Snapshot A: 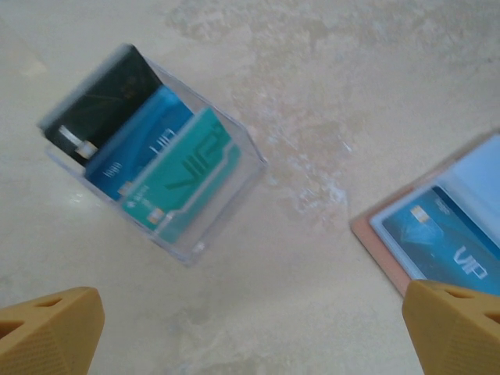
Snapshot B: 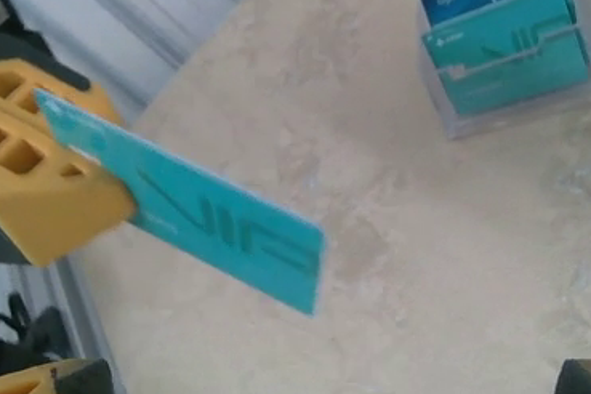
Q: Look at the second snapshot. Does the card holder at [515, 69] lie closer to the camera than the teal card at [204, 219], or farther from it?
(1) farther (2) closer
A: (1) farther
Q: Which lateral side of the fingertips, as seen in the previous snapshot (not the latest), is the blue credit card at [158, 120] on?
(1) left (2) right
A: (1) left
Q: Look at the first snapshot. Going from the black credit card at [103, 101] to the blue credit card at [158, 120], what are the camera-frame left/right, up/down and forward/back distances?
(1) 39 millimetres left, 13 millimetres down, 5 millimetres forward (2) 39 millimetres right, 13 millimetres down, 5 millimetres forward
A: (2) 39 millimetres right, 13 millimetres down, 5 millimetres forward
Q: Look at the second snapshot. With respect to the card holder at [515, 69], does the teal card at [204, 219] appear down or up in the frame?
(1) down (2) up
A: (1) down
